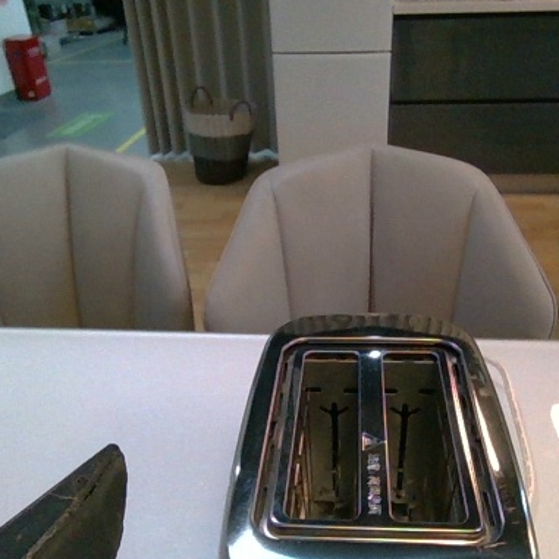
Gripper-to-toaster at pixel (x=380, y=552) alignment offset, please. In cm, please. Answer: 2.0 centimeters right and 14.3 centimeters down
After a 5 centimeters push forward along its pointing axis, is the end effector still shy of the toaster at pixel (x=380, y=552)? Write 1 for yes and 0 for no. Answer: 1
